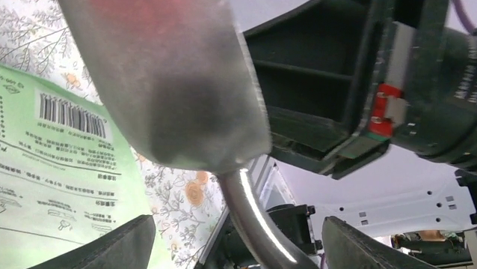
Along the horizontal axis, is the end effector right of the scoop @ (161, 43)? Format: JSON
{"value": true}
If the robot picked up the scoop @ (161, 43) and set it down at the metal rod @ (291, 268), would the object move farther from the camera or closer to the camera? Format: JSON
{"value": "farther"}
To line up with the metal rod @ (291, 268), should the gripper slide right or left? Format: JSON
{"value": "right"}
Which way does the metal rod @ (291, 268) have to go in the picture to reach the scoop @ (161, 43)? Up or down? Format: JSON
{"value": "up"}
